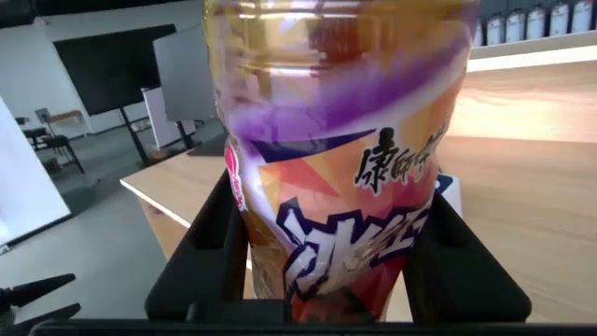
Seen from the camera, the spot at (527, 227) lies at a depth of 38.0 centimeters.
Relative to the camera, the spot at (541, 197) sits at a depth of 42.3 centimeters.
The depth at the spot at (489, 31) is 168.4 centimeters.
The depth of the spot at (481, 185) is 48.4 centimeters.
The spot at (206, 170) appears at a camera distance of 90.7 centimeters.
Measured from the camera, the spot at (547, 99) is 54.3 centimeters away.
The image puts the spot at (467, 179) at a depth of 50.8 centimeters.
